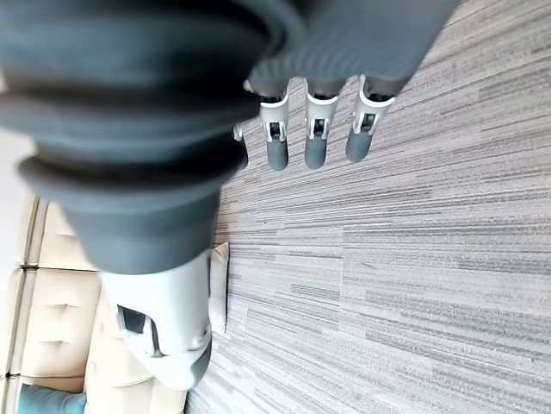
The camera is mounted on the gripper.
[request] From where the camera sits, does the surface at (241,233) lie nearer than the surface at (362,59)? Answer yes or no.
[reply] No
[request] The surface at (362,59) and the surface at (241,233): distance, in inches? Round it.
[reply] 43
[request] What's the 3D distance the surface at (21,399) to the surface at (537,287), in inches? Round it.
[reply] 81
